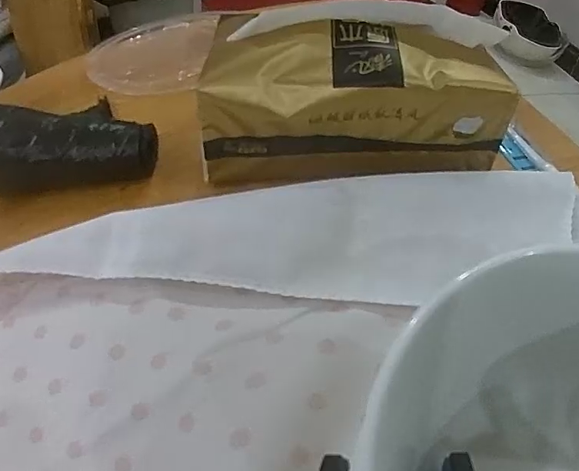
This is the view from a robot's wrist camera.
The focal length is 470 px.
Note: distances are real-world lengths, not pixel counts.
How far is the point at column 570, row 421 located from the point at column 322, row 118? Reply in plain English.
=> Somewhere around 0.167 metres.
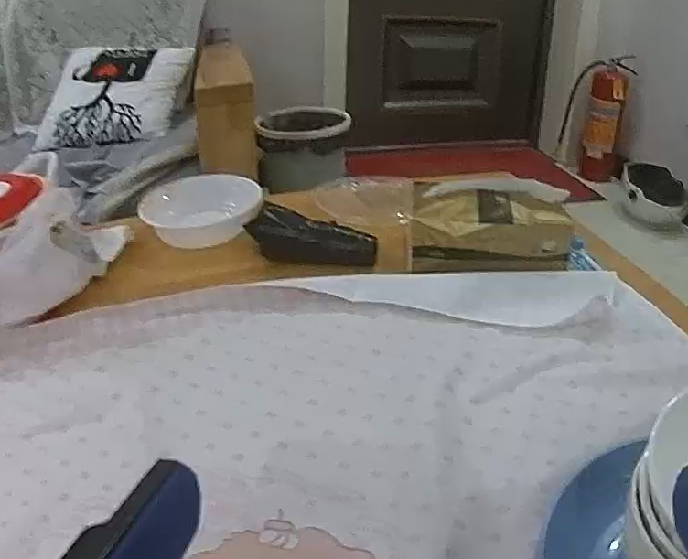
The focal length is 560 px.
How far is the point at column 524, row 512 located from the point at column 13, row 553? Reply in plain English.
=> Somewhere around 0.322 metres.
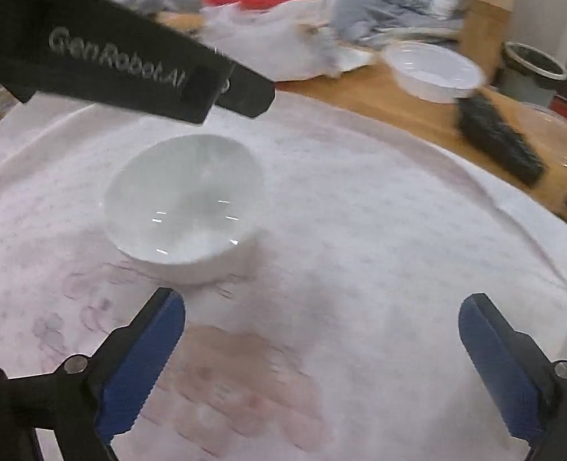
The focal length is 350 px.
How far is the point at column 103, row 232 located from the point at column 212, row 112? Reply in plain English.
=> Somewhere around 0.186 metres.
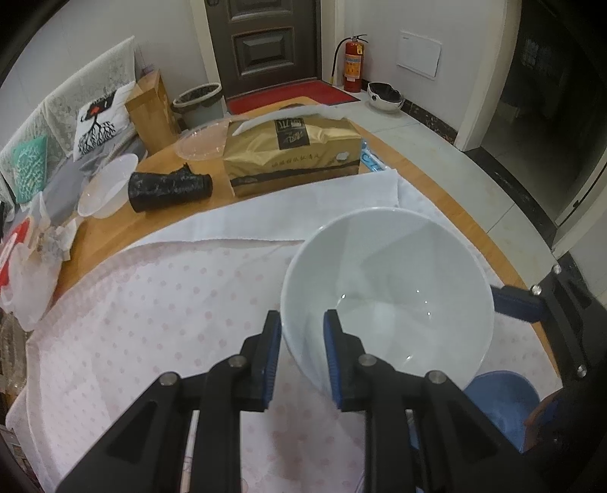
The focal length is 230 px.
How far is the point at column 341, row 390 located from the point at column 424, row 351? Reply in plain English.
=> Somewhere around 0.096 metres.
